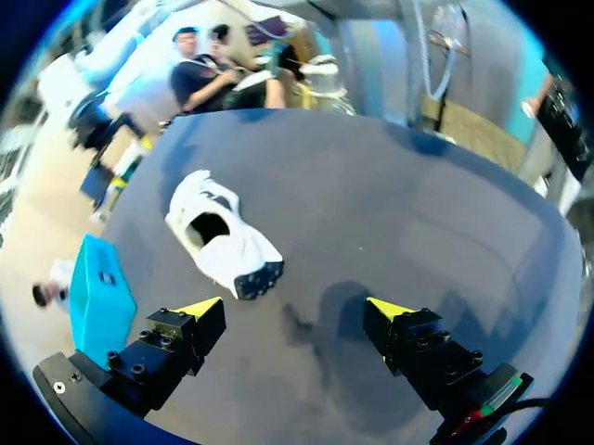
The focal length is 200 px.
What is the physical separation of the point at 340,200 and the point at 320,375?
0.251 metres

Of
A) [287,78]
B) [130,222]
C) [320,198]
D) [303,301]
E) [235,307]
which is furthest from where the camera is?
[287,78]

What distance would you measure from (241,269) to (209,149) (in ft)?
1.397

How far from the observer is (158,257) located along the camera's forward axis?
1.230ft

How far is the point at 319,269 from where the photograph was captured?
0.260 meters

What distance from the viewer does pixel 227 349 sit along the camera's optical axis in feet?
0.799

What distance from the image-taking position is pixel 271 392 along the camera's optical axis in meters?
0.198

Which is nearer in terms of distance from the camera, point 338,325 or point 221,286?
point 338,325

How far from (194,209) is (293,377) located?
256 mm

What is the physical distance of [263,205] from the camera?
1.102 ft

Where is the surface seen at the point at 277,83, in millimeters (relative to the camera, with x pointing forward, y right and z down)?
(944, -104, -858)

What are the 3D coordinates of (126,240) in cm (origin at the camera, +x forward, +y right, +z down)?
(46.8, -55.6, 4.5)

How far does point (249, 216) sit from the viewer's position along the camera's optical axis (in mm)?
334

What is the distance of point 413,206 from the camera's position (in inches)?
9.94

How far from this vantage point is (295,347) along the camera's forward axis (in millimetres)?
223

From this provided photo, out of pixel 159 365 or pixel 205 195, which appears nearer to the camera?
pixel 159 365

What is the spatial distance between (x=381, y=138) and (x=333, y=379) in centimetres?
40.1

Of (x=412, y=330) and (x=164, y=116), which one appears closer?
(x=412, y=330)

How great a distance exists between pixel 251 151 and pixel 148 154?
2.360 feet

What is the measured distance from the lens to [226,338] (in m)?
0.252

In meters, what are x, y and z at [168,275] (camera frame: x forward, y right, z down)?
(0.341, -0.266, 0.102)

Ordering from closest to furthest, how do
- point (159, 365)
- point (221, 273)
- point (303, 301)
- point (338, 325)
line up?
1. point (159, 365)
2. point (221, 273)
3. point (338, 325)
4. point (303, 301)

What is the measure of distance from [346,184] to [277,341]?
25.8 centimetres
